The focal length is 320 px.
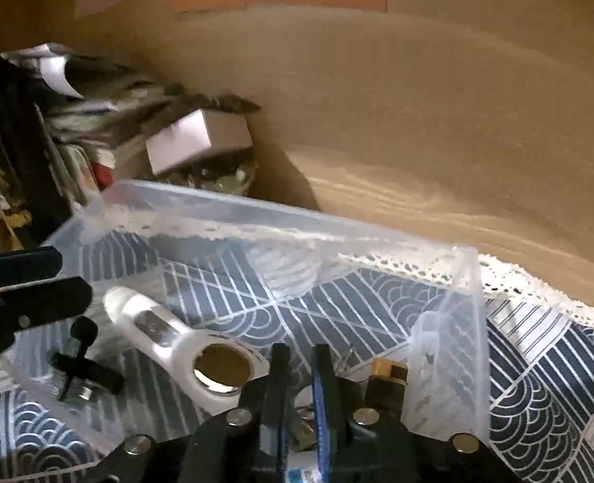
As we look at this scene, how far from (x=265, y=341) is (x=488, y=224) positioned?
221 millimetres

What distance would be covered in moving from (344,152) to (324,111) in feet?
0.137

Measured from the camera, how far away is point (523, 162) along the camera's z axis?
0.701 feet

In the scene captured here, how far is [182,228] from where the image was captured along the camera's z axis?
25.6cm

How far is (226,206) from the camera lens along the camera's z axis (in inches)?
8.32

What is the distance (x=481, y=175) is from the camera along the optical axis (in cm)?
23.9

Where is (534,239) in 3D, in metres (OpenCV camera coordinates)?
(0.223, -0.008, 0.243)

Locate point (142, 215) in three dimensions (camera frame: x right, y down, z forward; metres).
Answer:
(-0.132, -0.025, 0.256)

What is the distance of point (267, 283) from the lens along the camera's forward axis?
242 mm

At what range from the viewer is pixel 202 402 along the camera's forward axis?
0.137 m

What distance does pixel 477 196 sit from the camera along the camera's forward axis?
251 mm

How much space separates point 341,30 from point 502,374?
28.3 centimetres

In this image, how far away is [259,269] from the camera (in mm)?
252

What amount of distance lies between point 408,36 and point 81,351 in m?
0.323

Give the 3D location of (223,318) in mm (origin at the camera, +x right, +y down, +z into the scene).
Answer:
(-51, 53, 214)

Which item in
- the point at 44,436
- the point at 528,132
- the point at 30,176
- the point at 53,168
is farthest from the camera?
the point at 53,168

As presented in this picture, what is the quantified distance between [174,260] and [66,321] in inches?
4.15

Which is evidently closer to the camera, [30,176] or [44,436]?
[44,436]

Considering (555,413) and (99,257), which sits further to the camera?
(99,257)

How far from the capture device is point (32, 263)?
0.439 feet

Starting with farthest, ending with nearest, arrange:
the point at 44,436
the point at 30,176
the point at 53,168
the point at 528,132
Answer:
the point at 53,168
the point at 30,176
the point at 528,132
the point at 44,436

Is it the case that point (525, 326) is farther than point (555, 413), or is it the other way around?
point (525, 326)

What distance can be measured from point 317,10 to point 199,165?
0.555 ft
